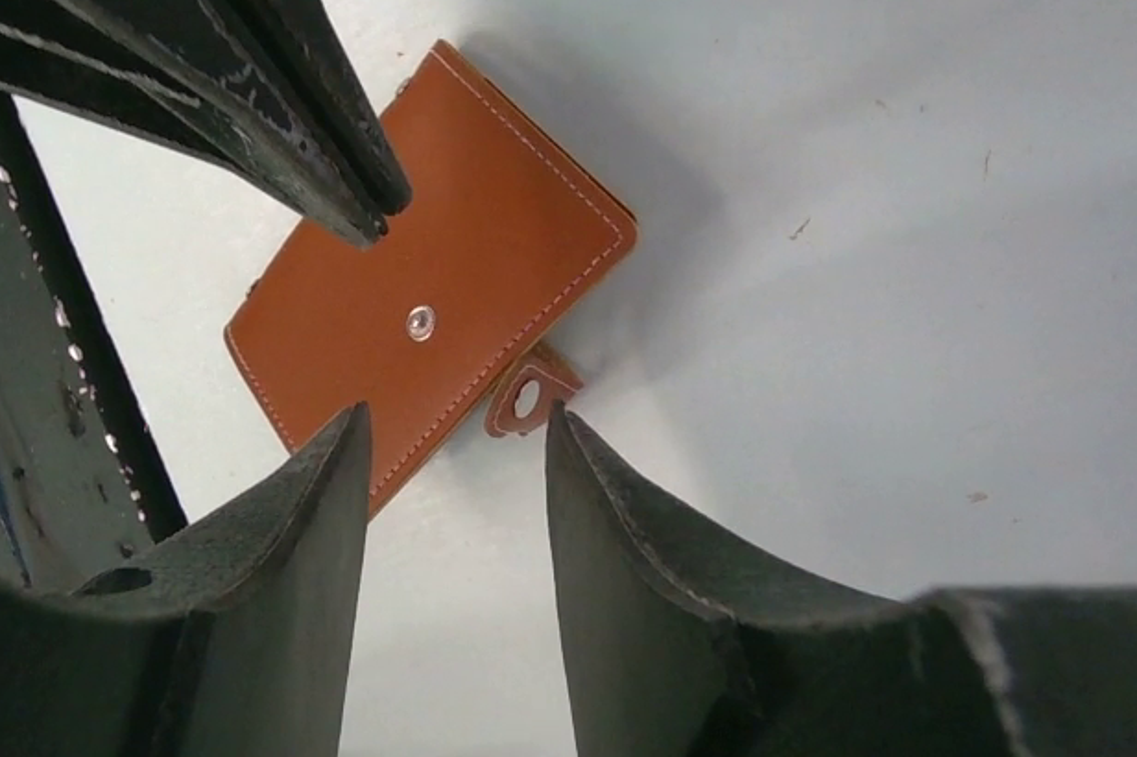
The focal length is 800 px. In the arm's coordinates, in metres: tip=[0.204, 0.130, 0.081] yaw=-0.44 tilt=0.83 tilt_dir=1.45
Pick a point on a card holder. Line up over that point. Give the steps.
Card holder: pixel (401, 325)
Going straight down, the gripper lands at: (511, 389)
Error right in the image ~ -0.031 m
Error up in the image ~ 0.013 m
Image right, in the arm's axes = (cos(yaw), sin(yaw)) = (cos(-0.44), sin(-0.44)) = (0.905, -0.426)
Image up, in the arm's axes = (-sin(yaw), cos(yaw)) = (0.426, 0.905)
Move = error right * image right + error up * image up = -0.031 * (0.905, -0.426) + 0.013 * (0.426, 0.905) = (-0.023, 0.025) m
Goal = tip + move = (0.204, 0.130) + (-0.023, 0.025) = (0.181, 0.155) m
Length of the move = sqrt((-0.023)**2 + 0.025**2) = 0.034 m
Lined up before the move (within 0.02 m)? 0.034 >= 0.02, so no
